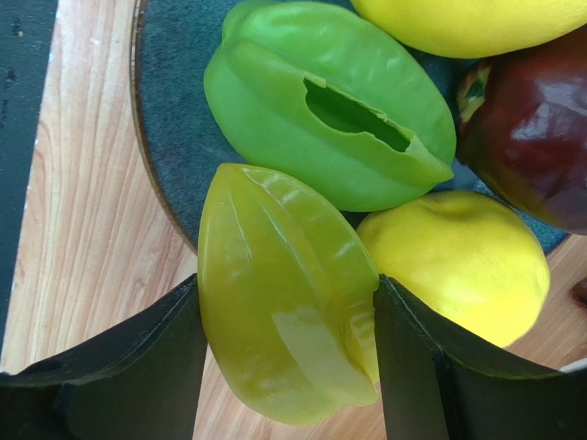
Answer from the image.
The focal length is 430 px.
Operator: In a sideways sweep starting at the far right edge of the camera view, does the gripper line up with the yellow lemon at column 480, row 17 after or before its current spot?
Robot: before
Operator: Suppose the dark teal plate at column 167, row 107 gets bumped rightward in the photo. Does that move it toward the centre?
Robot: yes
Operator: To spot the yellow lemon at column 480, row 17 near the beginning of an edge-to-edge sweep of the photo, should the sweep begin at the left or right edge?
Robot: right
